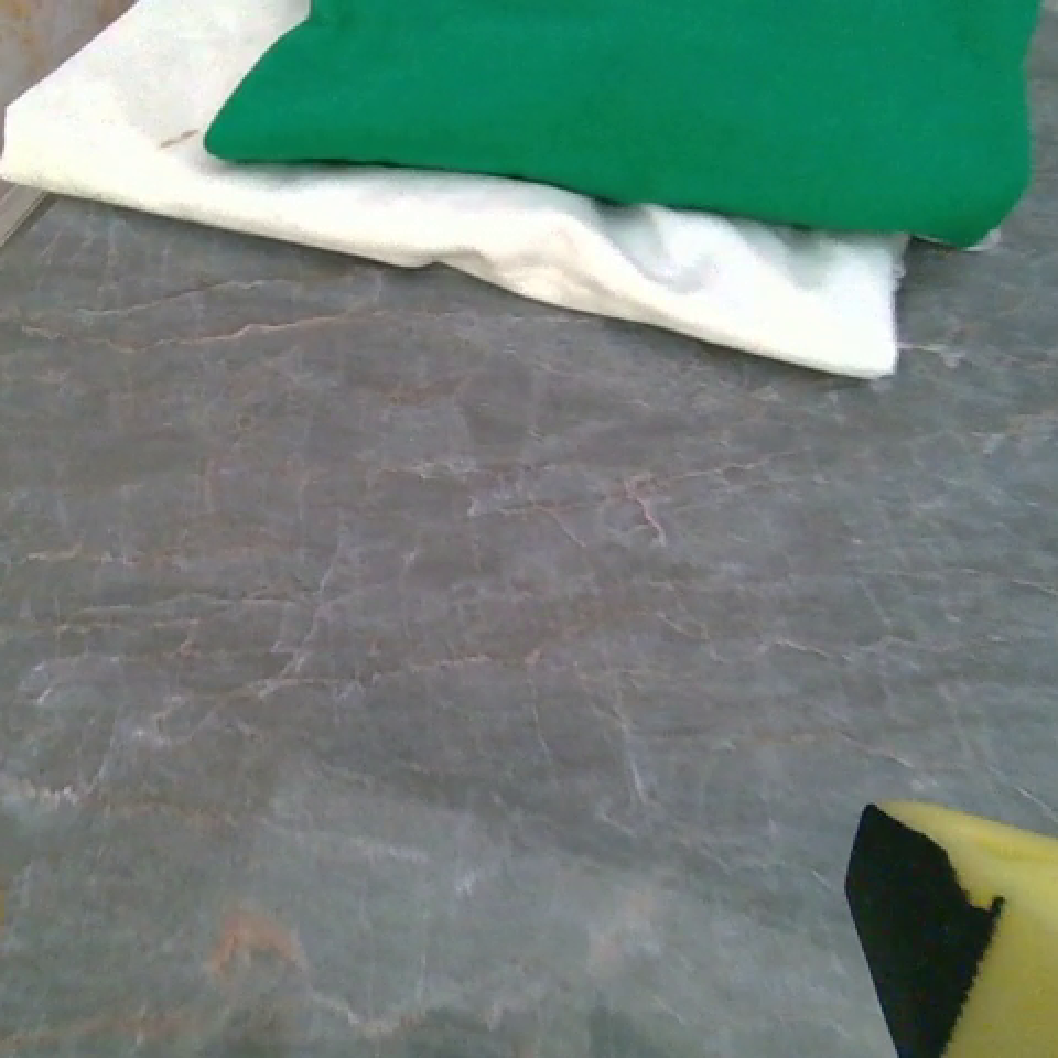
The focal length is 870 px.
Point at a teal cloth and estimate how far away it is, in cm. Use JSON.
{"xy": [843, 115], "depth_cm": 25.8}
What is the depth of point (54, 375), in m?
0.26
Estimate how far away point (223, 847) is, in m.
0.18
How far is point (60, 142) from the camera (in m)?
0.29
